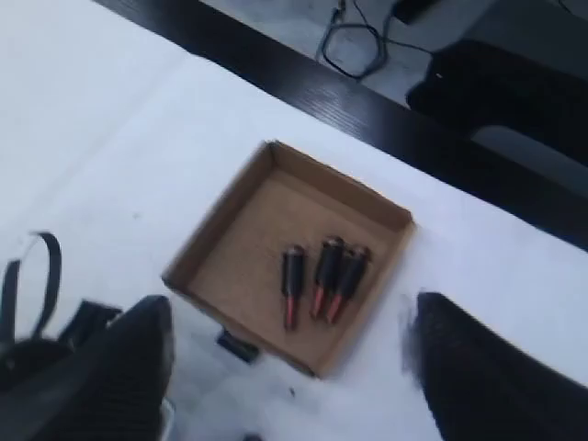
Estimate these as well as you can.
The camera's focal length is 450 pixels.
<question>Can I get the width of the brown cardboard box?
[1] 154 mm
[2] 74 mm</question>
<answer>1</answer>
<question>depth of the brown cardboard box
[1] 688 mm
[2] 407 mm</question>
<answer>2</answer>
